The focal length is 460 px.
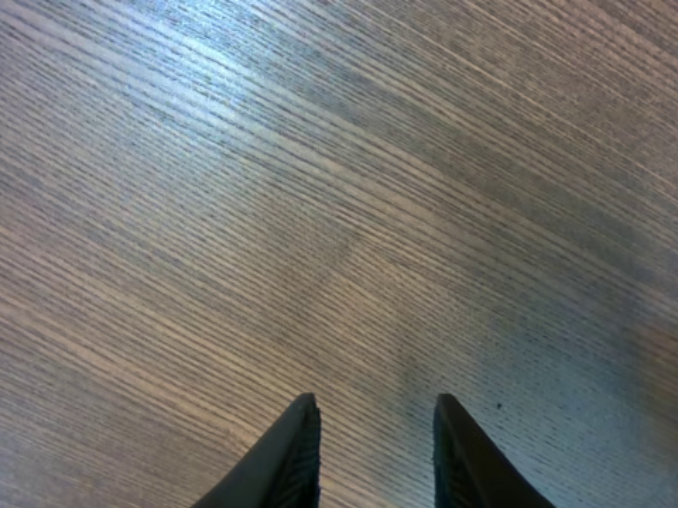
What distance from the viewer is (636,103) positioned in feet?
0.470

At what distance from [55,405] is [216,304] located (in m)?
0.078

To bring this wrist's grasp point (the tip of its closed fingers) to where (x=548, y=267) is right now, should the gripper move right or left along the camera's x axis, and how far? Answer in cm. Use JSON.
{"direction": "right", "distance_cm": 6.7}

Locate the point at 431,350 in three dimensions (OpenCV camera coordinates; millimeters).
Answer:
(35, 36, 169)

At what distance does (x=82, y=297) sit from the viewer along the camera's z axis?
17.4cm

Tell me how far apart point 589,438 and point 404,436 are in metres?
0.074

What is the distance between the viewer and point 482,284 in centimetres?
16.1

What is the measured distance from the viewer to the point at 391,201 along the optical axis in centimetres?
15.7

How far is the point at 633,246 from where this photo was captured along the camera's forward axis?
15.4 centimetres

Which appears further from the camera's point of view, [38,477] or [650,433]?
[38,477]

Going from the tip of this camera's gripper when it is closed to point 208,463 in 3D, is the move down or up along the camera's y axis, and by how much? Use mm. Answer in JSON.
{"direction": "down", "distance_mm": 50}

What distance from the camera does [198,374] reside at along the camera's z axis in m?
0.178

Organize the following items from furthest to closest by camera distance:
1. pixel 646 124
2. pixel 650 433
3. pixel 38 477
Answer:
pixel 38 477
pixel 650 433
pixel 646 124

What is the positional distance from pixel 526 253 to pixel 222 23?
0.415ft

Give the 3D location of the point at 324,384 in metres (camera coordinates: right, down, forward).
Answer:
(-0.005, 0.050, 0.175)

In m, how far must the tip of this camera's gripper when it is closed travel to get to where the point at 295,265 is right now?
0.080

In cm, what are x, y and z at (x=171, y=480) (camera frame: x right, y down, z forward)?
(-6.7, 9.2, 19.0)

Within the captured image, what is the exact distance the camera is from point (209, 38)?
150 millimetres

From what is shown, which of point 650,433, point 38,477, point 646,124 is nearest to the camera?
point 646,124

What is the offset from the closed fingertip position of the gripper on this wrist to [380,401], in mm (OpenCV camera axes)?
(8, 23, 81)

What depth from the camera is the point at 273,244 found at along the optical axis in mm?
164

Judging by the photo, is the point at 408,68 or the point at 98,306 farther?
the point at 98,306

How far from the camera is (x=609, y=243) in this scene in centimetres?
15.4

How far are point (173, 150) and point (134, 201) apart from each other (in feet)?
0.074

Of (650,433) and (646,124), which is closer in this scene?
(646,124)

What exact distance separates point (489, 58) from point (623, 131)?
52 millimetres

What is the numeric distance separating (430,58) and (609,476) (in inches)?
6.97
